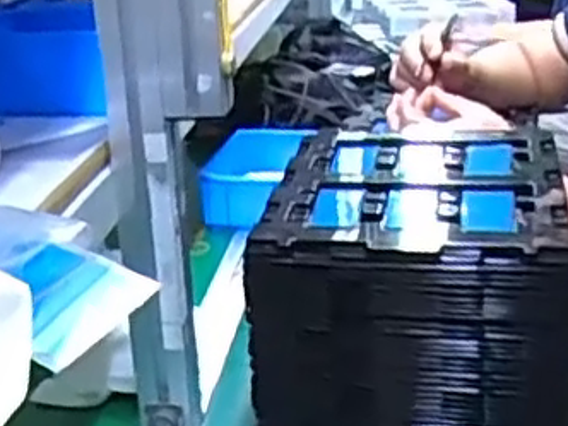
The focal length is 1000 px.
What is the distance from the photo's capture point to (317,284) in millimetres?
694

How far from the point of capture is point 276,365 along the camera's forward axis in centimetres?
72.0

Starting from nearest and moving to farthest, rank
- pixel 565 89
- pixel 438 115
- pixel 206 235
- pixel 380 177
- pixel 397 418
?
pixel 397 418
pixel 380 177
pixel 438 115
pixel 206 235
pixel 565 89

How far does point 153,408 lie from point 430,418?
0.203 m

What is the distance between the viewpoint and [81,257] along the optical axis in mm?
489

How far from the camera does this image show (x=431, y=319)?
2.256 ft

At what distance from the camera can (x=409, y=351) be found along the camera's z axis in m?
0.700

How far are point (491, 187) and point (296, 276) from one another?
0.184 m

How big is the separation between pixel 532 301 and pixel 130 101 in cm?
29.8

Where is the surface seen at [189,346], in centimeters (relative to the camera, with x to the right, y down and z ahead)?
(-7.0, 9.8, 73.0)

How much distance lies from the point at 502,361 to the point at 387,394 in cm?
8.3

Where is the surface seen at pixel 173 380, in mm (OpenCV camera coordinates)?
(-82, 125, 740)

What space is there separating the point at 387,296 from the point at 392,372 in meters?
0.058

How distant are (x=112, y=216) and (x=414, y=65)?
496mm

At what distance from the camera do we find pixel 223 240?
118.7cm

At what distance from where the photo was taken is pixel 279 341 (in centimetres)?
71.3

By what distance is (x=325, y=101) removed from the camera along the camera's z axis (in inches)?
59.57

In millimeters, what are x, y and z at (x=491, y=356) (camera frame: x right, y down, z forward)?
(142, 98, 691)

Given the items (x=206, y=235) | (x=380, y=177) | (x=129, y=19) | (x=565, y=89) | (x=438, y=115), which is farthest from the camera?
(x=565, y=89)

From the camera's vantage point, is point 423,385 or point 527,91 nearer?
point 423,385

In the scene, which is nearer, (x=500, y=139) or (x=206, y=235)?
(x=500, y=139)

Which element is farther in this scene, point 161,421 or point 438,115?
point 438,115

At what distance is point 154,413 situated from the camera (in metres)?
0.742
